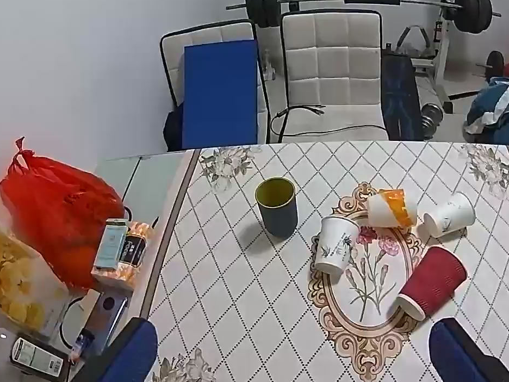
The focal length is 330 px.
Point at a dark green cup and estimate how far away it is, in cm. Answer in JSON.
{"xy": [277, 206], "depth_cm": 55.6}
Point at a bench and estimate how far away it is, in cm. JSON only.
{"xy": [267, 375], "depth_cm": 48.7}
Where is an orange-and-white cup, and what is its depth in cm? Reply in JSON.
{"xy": [392, 208], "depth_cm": 57.7}
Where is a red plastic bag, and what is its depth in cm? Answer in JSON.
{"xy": [57, 209], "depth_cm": 53.7}
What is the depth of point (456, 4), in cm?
152.4
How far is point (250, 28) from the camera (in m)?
1.117
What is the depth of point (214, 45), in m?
1.138
